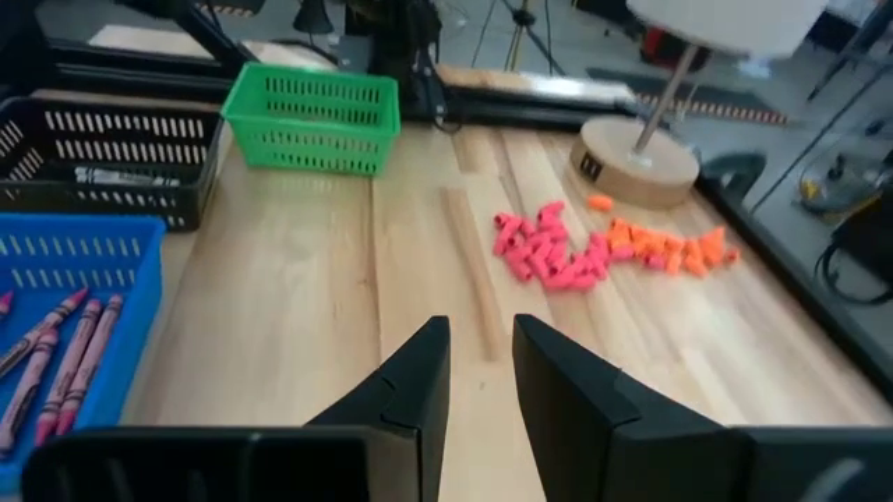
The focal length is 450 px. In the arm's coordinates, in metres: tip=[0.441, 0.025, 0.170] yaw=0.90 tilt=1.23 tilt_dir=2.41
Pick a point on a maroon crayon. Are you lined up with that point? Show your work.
Maroon crayon: at (29, 384)
Going straight down, the gripper lands: below the picture
Gap right in the picture ≈ -0.209 m
Gap up in the picture ≈ 0.066 m
Picture right, in the arm's axes = (cos(yaw), sin(yaw)) = (cos(0.90), sin(0.90)) = (0.622, 0.783)
Picture up, in the arm's axes = (-sin(yaw), cos(yaw)) = (-0.783, 0.622)
Move = gap right · picture right + gap up · picture up = -0.209 · (0.622, 0.783) + 0.066 · (-0.783, 0.622) = (-0.182, -0.123) m
Target = tip + move = (0.441, 0.025) + (-0.182, -0.123) = (0.259, -0.098) m
Distance to move = √((-0.182)² + (-0.123)²) = 0.220 m
Lined up (within 0.02 m)? 0.220 ≥ 0.02, so no
